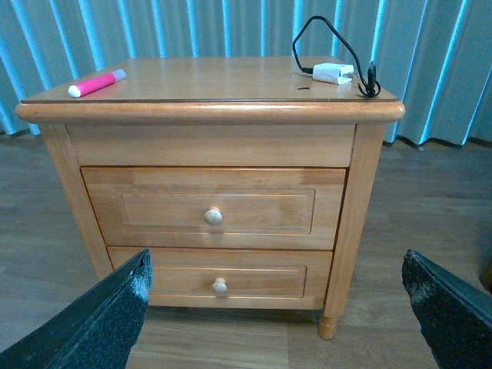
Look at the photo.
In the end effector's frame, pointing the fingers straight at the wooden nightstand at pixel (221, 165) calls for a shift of 4.4cm left and 11.2cm down.
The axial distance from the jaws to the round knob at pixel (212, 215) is 28.5cm.
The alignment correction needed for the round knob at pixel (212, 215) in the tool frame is 5.8cm left and 18.5cm down.
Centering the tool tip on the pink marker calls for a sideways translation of 21.5cm left.
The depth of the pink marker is 42.7cm.
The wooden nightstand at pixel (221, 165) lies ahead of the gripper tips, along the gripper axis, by 30.0cm.
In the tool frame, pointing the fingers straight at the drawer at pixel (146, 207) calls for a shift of 15.9cm left and 18.4cm down.
